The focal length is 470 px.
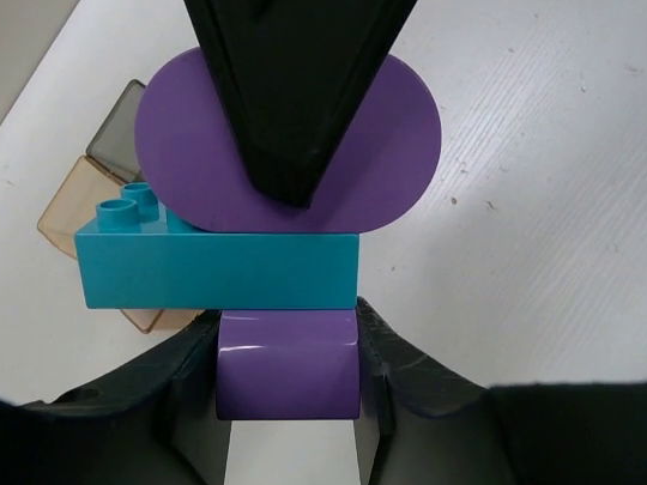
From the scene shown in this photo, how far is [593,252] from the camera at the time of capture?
0.333 m

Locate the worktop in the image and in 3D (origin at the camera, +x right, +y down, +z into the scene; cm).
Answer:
[546, 200], at (16.4, -3.1, 34.8)

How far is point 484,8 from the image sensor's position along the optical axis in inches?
15.29

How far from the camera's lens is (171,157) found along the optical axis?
9.6cm

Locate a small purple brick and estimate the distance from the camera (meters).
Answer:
[285, 374], 0.105 meters

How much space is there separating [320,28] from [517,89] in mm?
337

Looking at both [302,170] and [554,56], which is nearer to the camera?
[302,170]

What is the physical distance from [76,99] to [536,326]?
504 millimetres

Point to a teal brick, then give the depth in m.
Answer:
(224, 270), 0.109 m

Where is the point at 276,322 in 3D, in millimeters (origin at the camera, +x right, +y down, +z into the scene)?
(-11, 19, 111)

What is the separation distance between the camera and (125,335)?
0.434 meters

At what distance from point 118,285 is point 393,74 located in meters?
0.076

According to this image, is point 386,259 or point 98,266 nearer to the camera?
point 98,266

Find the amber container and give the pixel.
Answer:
(73, 206)

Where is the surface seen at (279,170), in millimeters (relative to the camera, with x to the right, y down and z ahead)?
(-8, -14, 90)

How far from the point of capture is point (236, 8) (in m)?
0.078

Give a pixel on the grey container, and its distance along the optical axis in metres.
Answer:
[116,140], 0.417 metres

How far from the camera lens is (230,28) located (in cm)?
7.9

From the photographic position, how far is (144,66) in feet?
1.591

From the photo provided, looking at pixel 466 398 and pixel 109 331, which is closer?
pixel 466 398

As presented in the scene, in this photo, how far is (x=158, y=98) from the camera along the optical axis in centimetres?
9.2

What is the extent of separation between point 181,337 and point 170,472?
0.036m
